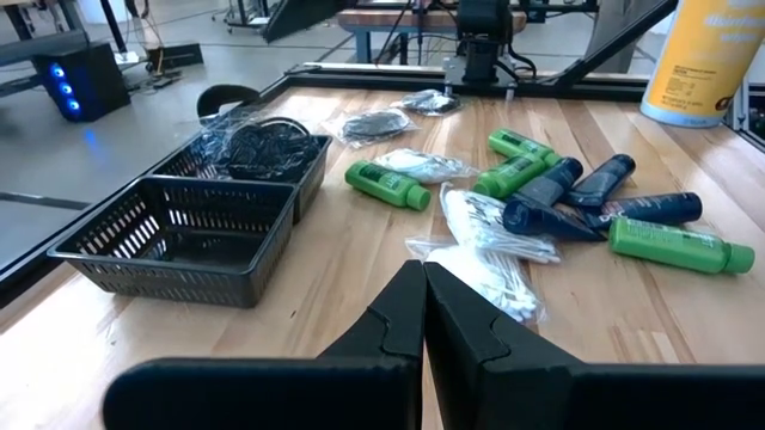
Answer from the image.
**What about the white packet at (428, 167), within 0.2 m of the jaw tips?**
no

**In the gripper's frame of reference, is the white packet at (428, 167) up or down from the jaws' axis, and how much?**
Shift 42 mm down.

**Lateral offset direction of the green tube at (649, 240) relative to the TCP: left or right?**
Right!

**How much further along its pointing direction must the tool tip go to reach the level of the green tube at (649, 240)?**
The green tube at (649, 240) is 209 mm ahead.

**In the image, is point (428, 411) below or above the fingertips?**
Point (428, 411) appears below the fingertips in the image.

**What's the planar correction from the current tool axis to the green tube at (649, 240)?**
Shift 217 mm right and 76 mm down.

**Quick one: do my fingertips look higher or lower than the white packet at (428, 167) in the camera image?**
The fingertips are lower in the camera image.

